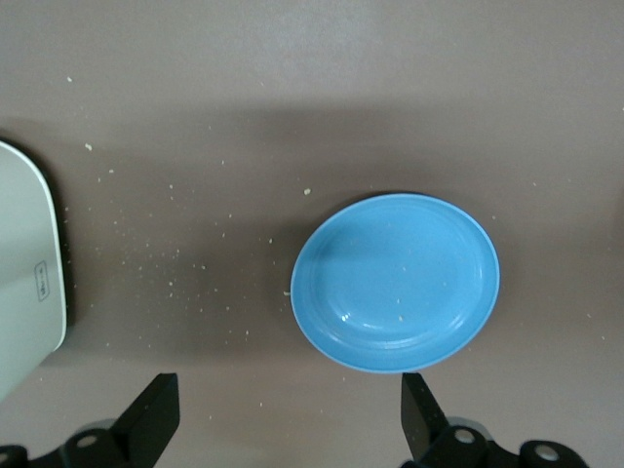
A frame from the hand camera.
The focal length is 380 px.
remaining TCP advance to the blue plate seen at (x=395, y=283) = 21.6 cm
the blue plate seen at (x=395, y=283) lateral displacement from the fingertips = 9.0 cm to the right
